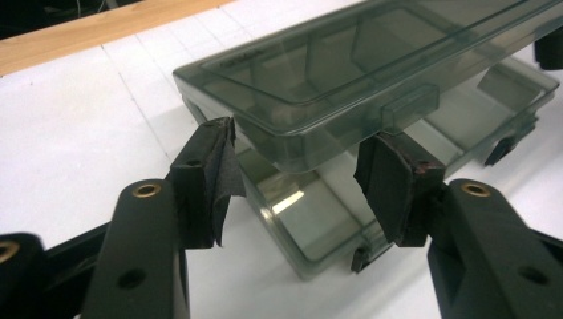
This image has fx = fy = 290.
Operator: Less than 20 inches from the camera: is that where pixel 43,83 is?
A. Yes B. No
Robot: A.
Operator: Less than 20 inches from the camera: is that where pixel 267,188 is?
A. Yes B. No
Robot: A.
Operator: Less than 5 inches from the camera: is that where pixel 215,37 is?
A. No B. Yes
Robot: A.
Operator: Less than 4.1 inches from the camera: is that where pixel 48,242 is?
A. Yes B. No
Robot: B.
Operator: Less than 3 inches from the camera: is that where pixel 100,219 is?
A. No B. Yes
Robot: A.
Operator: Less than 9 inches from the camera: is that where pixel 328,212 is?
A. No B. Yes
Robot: B.
